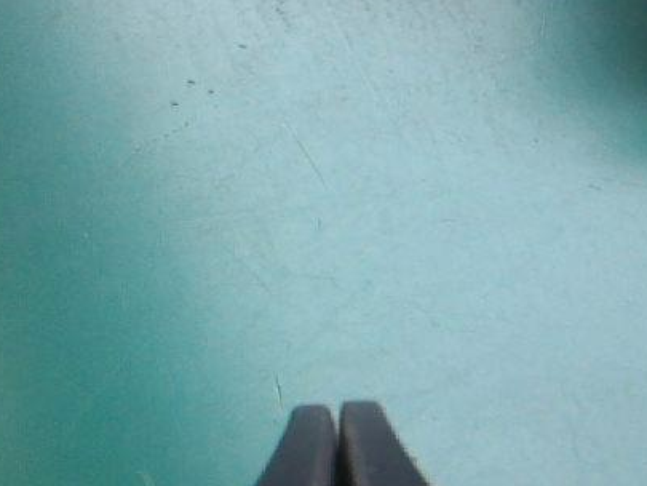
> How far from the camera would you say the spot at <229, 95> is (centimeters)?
Approximately 34.8 centimeters.
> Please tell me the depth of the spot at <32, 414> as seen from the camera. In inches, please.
Close to 11.2 inches.
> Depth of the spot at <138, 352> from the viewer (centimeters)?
The camera is 29.5 centimeters from the spot at <138, 352>.
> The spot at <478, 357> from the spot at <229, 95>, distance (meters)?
I get 0.157 meters.
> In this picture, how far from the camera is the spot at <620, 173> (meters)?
Somewhere near 0.323 meters.
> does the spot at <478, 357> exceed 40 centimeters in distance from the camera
No.
